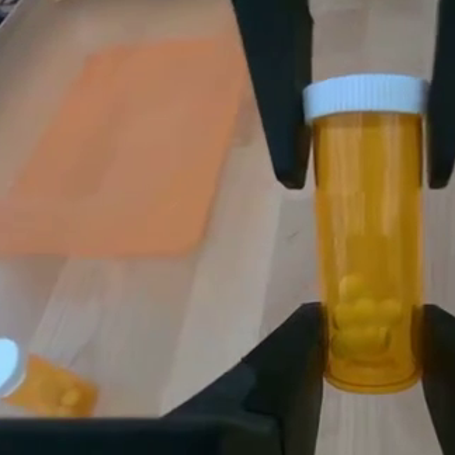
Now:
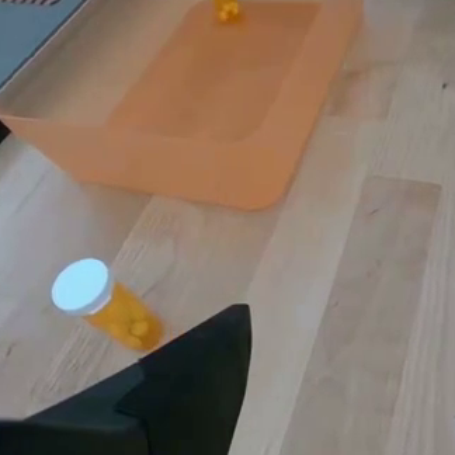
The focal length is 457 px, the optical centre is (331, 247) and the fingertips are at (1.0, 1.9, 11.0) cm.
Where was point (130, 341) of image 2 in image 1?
[60, 412]
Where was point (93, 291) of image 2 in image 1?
[4, 373]
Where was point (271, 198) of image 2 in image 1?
[190, 239]
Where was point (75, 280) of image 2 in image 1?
out of view
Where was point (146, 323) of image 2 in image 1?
[77, 391]
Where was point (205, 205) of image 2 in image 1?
[124, 258]
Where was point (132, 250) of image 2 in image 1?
[54, 318]
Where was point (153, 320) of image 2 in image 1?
[86, 386]
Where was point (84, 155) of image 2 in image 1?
out of view
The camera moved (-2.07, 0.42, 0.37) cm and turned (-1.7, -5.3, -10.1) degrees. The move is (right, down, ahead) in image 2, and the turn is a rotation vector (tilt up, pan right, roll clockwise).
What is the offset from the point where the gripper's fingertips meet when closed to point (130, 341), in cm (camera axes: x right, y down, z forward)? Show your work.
Match in image 1: (60, 412)
Lens distortion: small
Without the rotation = (60, 412) rotated by (1.7, 5.3, 10.1) degrees = (94, 346)
Parallax in x = 94 - 130 = -36 px
Pixels from centre = 94 - 331 = -237 px
Depth = (focal length * move right - pixels from centre * move ahead) / parallax = (457 * (-2.07) - (-237) * 0.37) / (-36) = (-945.99 - (-87.69)) / (-36) = -858.3 / (-36) = 23.8 cm
Right of the camera = (x - centre x) * depth / focal length = (130 - 331) * 23.8 / 457 = -10.5 cm
Down from the camera = (y - centre y) * depth / focal length = (341 - 247) * 23.8 / 457 = 4.9 cm
From the fingertips = (right, down, depth) - fingertips = (-10.5, 4.9, 23.8) - (1.0, 1.9, 11.0) = (-11.5, 3.0, 12.8) cm
If I closed now, would that point be between the fingertips? no
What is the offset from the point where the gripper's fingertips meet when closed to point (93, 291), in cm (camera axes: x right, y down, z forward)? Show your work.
Match in image 1: (4, 373)
Lens distortion: small
Without the rotation = (4, 373) rotated by (1.7, 5.3, 10.1) degrees = (51, 300)
Parallax in x = 51 - 93 = -42 px
Pixels from centre = 51 - 331 = -280 px
Depth = (focal length * move right - pixels from centre * move ahead) / parallax = (457 * (-2.07) - (-280) * 0.37) / (-42) = (-945.99 - (-103.6)) / (-42) = -842.39 / (-42) = 20.1 cm
Right of the camera = (x - centre x) * depth / focal length = (93 - 331) * 20.1 / 457 = -10.5 cm
Down from the camera = (y - centre y) * depth / focal length = (291 - 247) * 20.1 / 457 = 1.9 cm
From the fingertips = (right, down, depth) - fingertips = (-10.5, 1.9, 20.1) - (1.0, 1.9, 11.0) = (-11.5, 0.0, 9.1) cm
If I closed now, would that point be between the fingertips? no
